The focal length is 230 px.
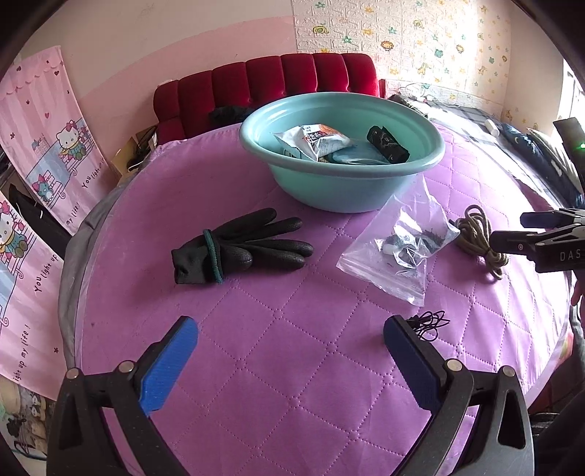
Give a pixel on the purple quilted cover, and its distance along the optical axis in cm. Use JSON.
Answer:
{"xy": [292, 385], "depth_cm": 17.1}

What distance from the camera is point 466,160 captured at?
31.6 cm

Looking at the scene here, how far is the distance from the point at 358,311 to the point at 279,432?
0.134 meters

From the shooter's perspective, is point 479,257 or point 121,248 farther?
point 121,248

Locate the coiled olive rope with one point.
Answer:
(478, 238)

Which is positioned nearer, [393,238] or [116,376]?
[116,376]

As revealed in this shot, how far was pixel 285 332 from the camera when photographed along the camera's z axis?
0.656ft

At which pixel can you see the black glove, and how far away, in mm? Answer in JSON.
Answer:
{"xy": [241, 246], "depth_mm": 222}

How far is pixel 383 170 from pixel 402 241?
7.3 centimetres

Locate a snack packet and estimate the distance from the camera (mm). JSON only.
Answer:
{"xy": [314, 140], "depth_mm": 281}

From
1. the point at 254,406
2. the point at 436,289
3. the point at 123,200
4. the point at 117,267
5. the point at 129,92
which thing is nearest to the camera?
the point at 254,406

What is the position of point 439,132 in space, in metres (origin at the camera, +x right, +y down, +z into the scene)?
(0.196, -0.157, 0.211)

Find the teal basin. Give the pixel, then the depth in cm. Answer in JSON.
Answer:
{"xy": [339, 190], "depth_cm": 21.8}

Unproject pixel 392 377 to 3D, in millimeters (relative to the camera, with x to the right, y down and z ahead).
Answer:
(92, 109, 162)

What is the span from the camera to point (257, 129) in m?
0.280

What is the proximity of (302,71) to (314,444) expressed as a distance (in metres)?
1.327

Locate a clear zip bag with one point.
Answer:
(402, 249)

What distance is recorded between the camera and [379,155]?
31.5 centimetres

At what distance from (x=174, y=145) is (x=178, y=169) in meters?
0.127

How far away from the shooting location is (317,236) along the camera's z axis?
26.1cm

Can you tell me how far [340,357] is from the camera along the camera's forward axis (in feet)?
0.592

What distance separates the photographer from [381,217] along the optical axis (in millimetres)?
216

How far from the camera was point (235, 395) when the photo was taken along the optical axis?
0.167 meters
